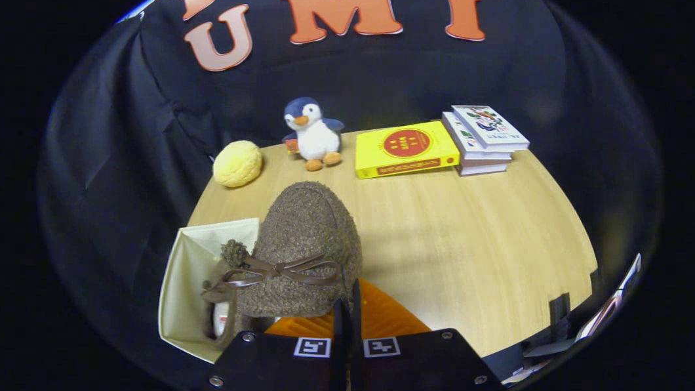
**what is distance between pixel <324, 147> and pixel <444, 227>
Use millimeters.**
392 millimeters.

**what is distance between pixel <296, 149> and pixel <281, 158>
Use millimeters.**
94 millimeters.

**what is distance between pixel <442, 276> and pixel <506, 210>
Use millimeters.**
249 millimeters.

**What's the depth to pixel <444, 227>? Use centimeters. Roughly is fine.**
42 centimeters.

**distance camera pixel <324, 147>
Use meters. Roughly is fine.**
0.59 meters.

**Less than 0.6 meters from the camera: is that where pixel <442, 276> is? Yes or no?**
Yes.

